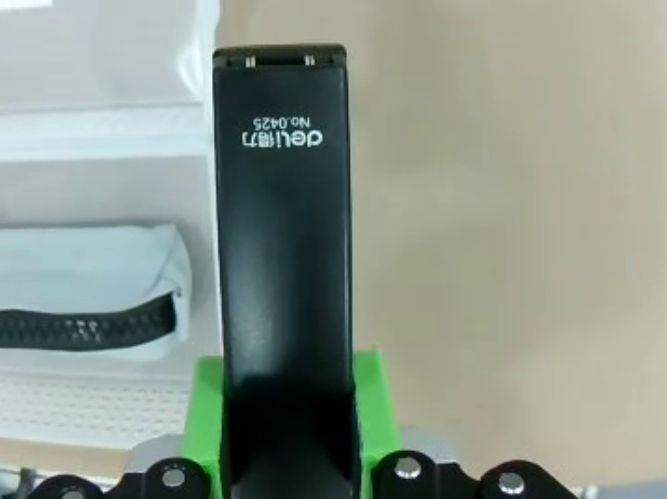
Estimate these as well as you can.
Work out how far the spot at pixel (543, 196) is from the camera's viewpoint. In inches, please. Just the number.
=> 17.9
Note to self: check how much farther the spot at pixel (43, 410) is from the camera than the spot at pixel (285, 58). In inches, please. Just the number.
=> 13.7
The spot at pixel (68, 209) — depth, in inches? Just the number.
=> 17.9
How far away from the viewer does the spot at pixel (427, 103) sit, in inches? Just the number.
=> 17.0
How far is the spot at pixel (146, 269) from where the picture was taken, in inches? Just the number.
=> 17.1
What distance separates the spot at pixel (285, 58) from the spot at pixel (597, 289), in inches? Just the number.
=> 16.3
